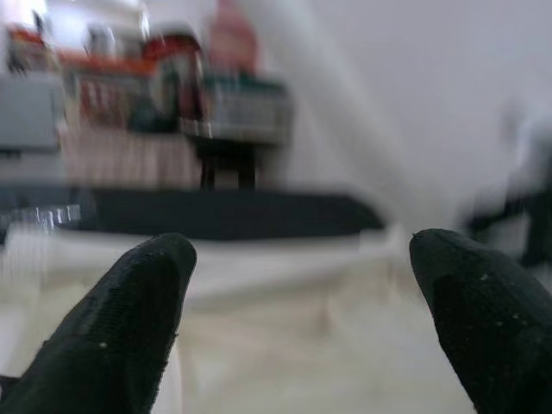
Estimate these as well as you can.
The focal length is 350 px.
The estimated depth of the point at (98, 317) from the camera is 6.2cm.
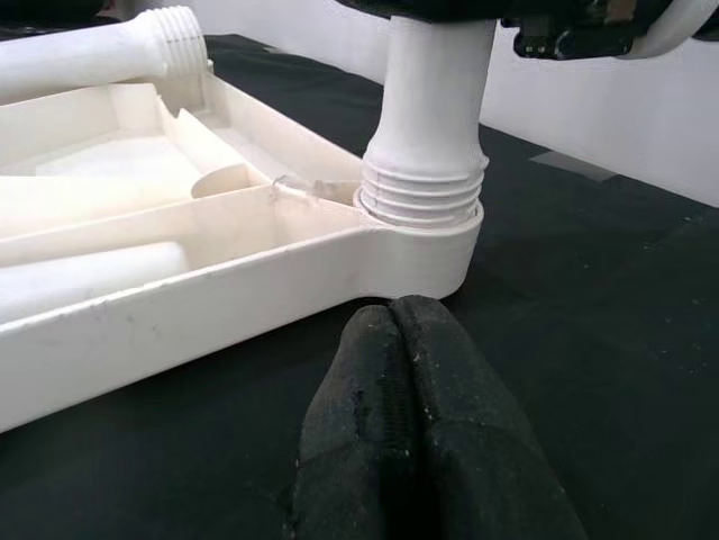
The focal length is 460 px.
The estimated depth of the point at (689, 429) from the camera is 16.3cm.
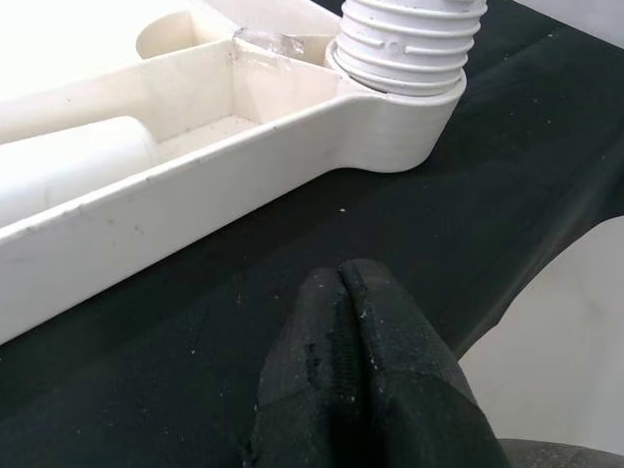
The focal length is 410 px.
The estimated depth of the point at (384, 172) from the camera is 21.4cm.
